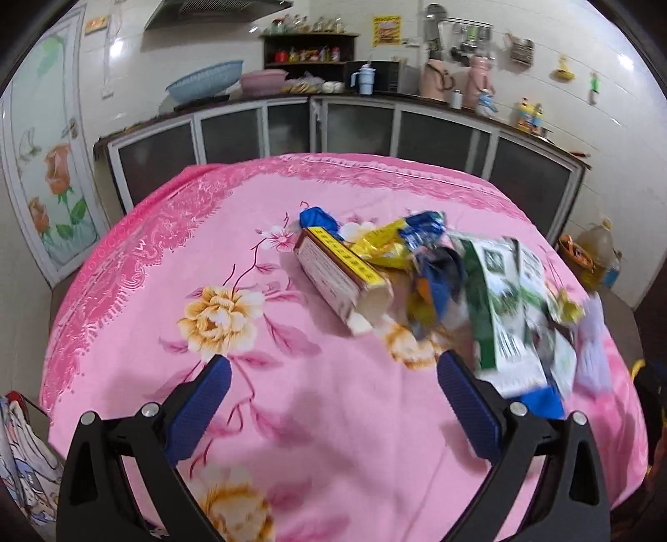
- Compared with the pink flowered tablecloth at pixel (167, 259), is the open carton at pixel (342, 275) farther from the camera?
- no
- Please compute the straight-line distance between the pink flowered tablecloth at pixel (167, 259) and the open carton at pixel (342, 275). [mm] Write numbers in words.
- two hundred forty-six millimetres
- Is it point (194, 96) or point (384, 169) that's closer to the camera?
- point (384, 169)
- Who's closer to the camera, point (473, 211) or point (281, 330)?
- point (281, 330)
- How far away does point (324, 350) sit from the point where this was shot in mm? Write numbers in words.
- two hundred seventeen millimetres
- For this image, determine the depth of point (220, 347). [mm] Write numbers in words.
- two hundred ten millimetres
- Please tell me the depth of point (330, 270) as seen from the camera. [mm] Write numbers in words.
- two hundred thirty millimetres
